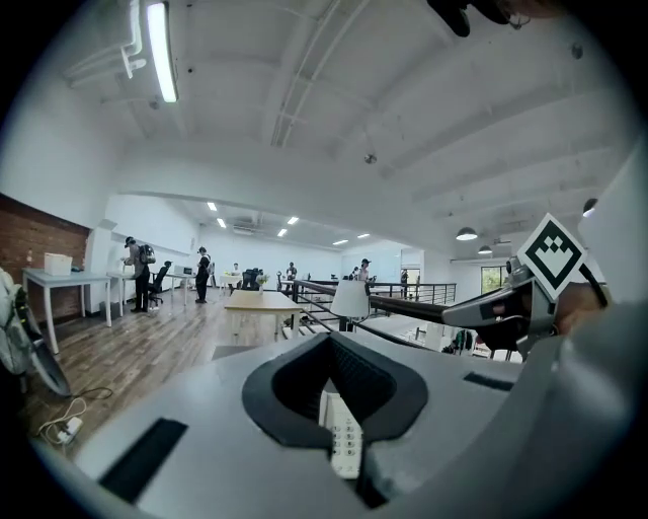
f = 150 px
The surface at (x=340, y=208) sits 314.5 centimetres from the camera.
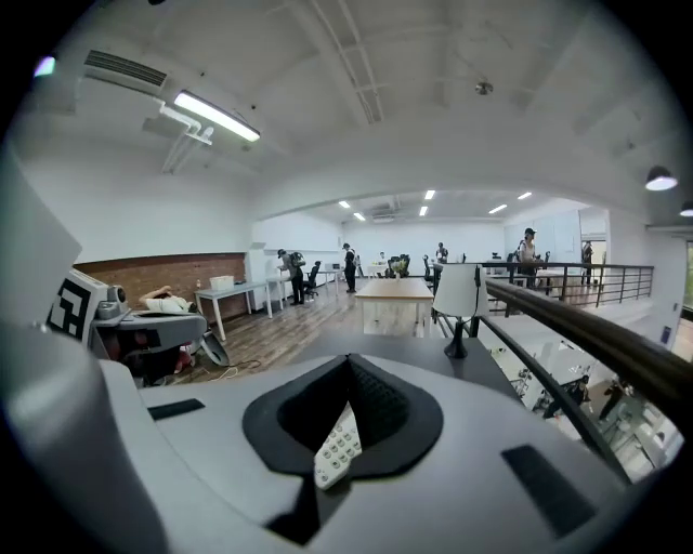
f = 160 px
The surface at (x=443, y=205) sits 470.0 centimetres from the camera.
